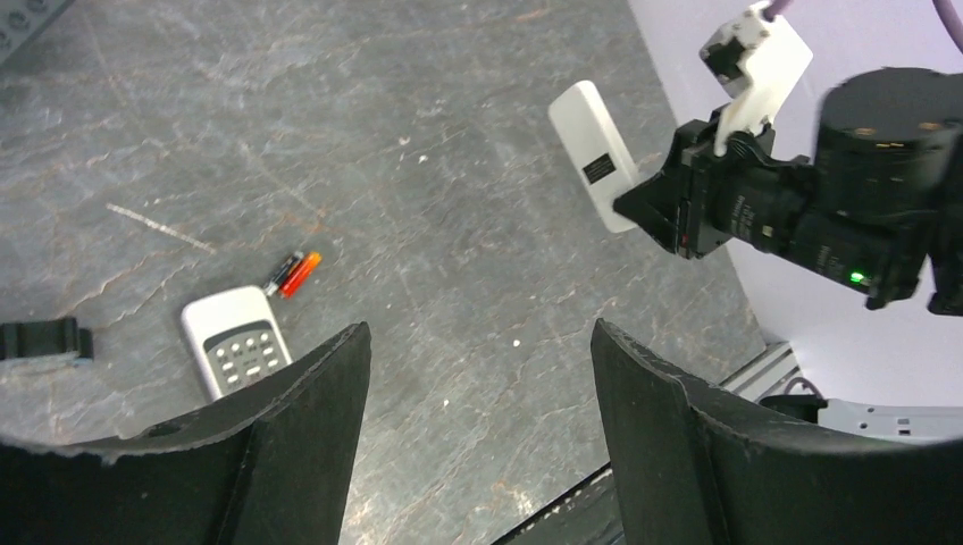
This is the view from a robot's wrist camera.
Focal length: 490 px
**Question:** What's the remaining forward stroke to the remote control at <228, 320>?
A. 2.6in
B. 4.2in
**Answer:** B

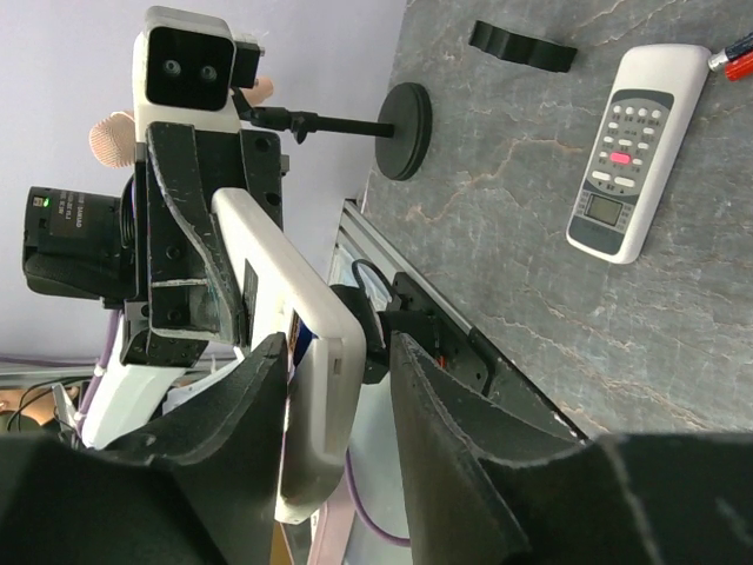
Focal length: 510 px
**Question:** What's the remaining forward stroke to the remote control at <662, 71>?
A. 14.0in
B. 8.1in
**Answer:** B

